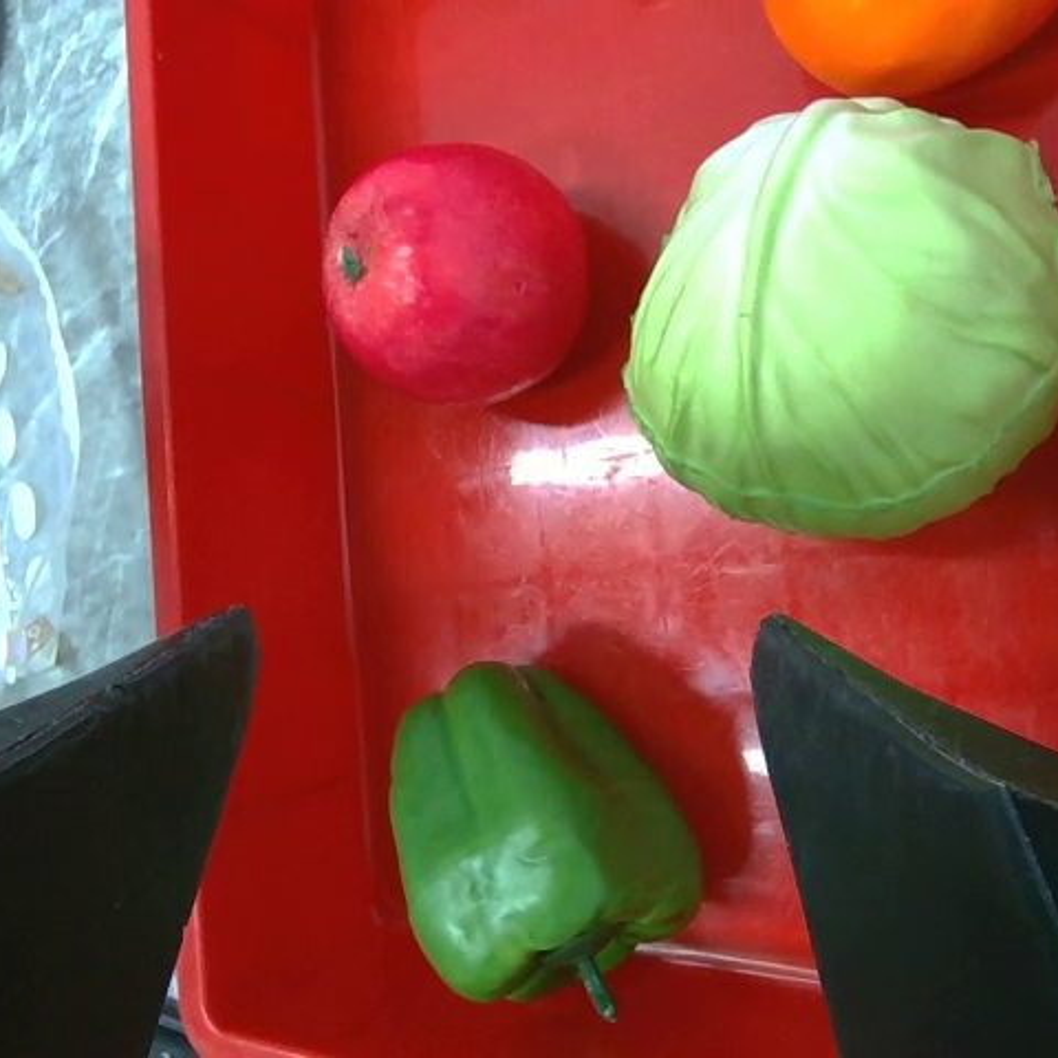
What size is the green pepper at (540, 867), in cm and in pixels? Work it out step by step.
Real size: about 9.3 cm
Endpoints: (409, 712), (620, 961)
Size in the image = sqrt((620 - 409)^2 + (961 - 712)^2) = 326 px
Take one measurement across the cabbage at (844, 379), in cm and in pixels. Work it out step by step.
Real size: about 9.0 cm
Endpoints: (799, 531), (924, 113)
Size in the image = sqrt((924 - 799)^2 + (531 - 113)^2) = 436 px
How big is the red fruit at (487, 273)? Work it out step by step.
Real size: about 7.7 cm
Endpoints: (322, 273), (585, 273)
Size in the image = 585 - 322 = 263 px
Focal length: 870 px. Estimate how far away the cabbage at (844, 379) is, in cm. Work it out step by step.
Distance from the camera = focal length * real size / size in the image = 870 * 9.0 / 436 = 18.0 cm
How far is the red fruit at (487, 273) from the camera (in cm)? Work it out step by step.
Distance from the camera = focal length * real size / size in the image = 870 * 7.7 / 263 = 25.5 cm
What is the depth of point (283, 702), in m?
0.301
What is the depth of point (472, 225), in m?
0.232
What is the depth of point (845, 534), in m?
0.199
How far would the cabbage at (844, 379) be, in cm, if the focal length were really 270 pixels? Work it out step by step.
Distance from the camera = focal length * real size / size in the image = 270 * 9.0 / 436 = 5.6 cm
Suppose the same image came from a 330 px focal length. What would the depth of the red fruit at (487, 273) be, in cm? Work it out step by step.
Distance from the camera = focal length * real size / size in the image = 330 * 7.7 / 263 = 9.7 cm
